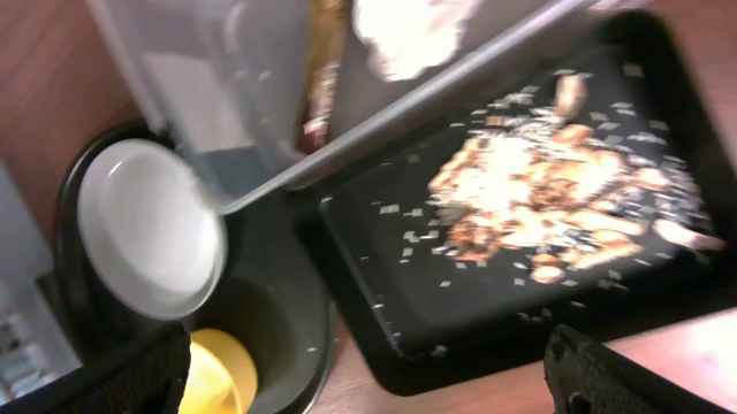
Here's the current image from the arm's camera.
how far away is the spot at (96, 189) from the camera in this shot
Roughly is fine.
41 cm

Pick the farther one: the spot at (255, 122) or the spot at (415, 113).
The spot at (255, 122)

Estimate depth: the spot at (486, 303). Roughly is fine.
30 cm

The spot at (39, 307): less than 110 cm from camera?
Yes

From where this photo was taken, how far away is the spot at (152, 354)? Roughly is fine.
8 cm

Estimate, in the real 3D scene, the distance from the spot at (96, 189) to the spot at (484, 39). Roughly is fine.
42 cm

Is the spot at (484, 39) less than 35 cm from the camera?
Yes

